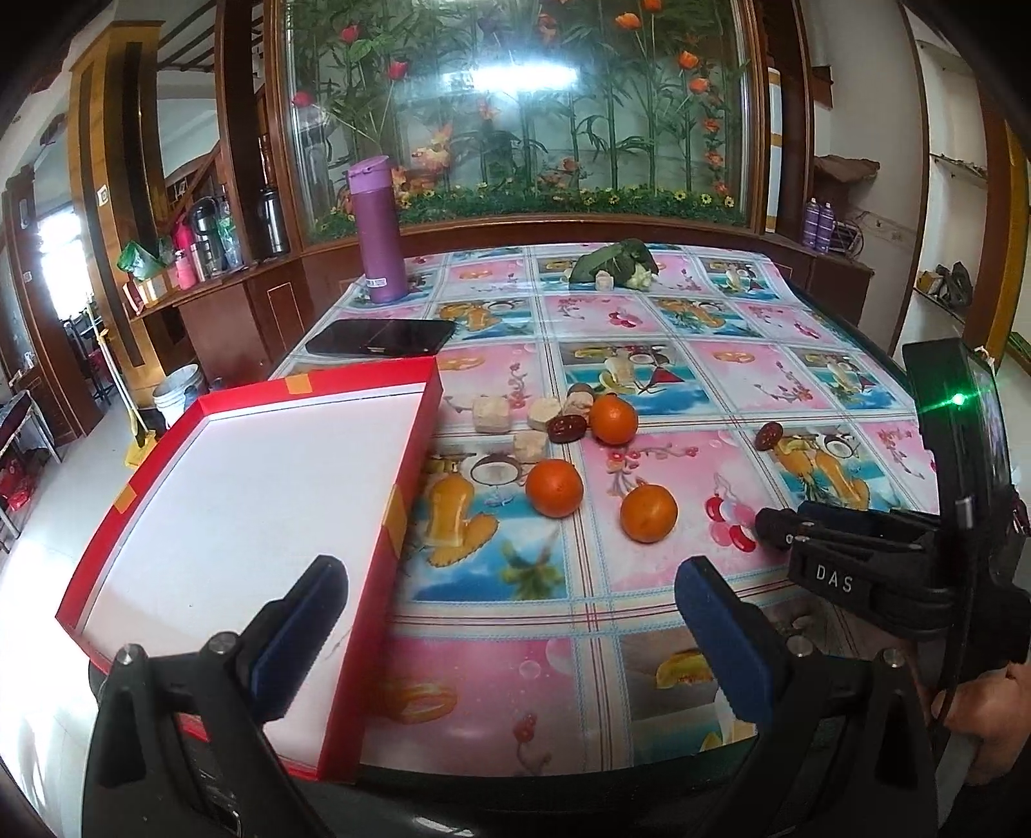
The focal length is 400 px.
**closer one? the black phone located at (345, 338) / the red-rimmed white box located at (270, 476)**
the red-rimmed white box

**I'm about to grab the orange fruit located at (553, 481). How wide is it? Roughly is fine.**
approximately 3 centimeters

